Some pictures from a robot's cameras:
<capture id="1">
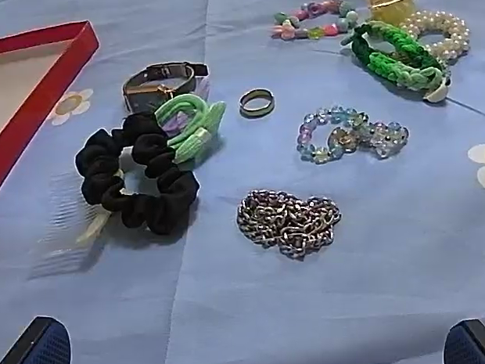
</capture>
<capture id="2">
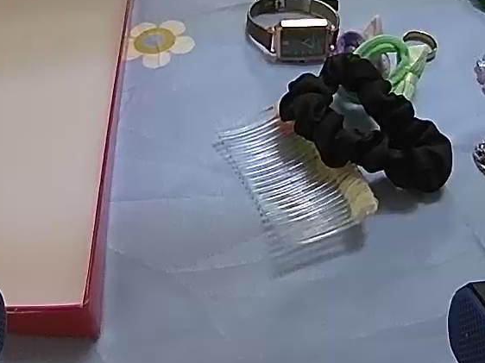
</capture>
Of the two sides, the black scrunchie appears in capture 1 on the left.
